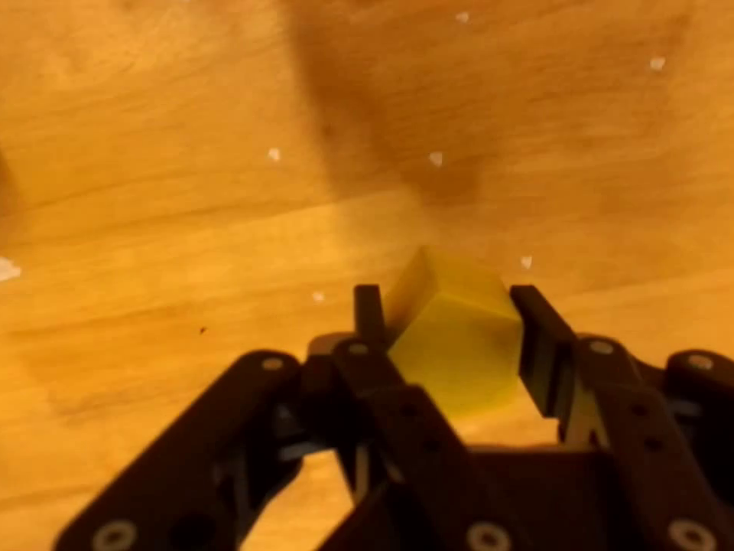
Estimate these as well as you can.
How far back from the lens is the surface at (177, 386)?
[A] 16.3 cm
[B] 58.6 cm
[C] 30.9 cm
[C] 30.9 cm
Range to the surface at (537, 415)?
[A] 131.6 cm
[B] 269.9 cm
[C] 64.2 cm
[D] 31.3 cm
[D] 31.3 cm
Find the distance between the surface at (52, 110) and the surface at (29, 88). [cm]
1.2 cm
Could you tell me how far apart the surface at (177, 386) and the surface at (120, 83) really are?
[A] 26.2 cm
[B] 16.1 cm
[B] 16.1 cm
Find the distance between the surface at (514, 168) and the camera.
[A] 35.7 cm
[B] 24.4 cm
[B] 24.4 cm
If I'm looking through this camera, how far away is the surface at (52, 110)?
[A] 35.3 cm
[B] 75.9 cm
[C] 51.7 cm
[D] 24.1 cm
[D] 24.1 cm
